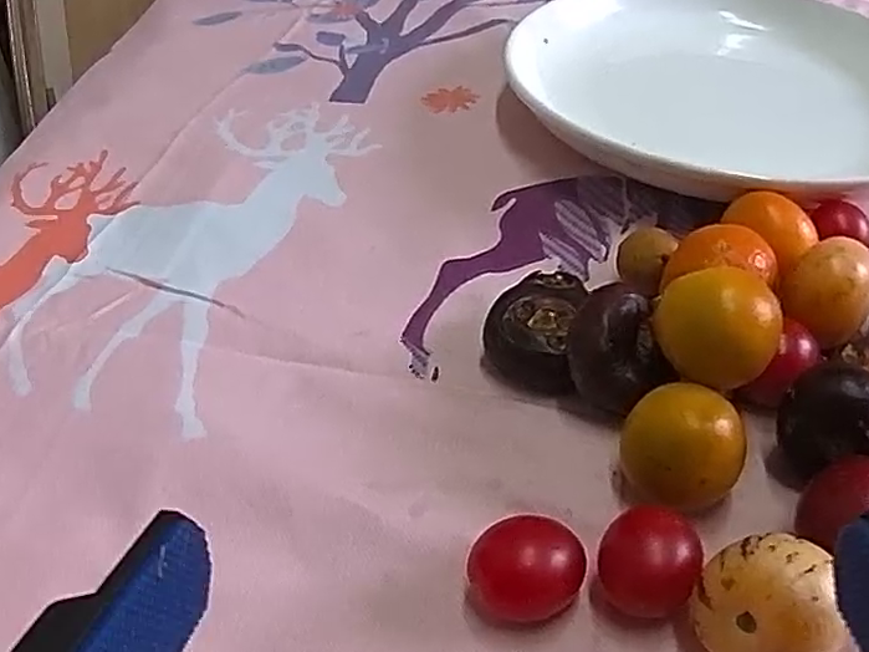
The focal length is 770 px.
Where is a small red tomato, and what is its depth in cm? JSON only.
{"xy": [527, 568], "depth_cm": 18.7}
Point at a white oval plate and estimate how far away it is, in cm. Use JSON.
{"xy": [714, 91], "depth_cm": 41.9}
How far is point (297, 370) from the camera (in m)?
0.273
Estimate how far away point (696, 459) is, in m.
0.207
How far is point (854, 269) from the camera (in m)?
0.250
